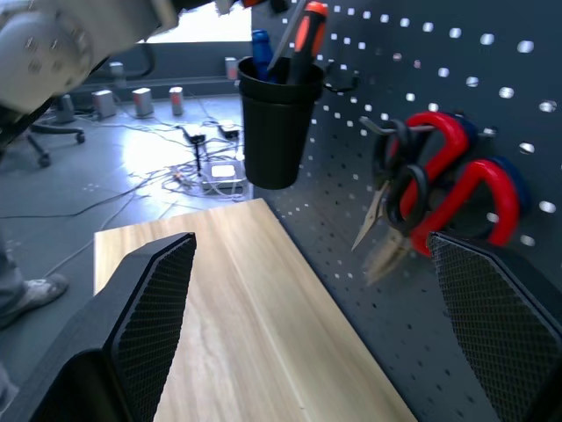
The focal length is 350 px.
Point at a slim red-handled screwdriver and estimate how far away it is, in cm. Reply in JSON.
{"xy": [311, 31], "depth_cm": 30.1}
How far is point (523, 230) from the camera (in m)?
0.192
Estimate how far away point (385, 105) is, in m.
0.279
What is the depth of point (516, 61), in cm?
17.8
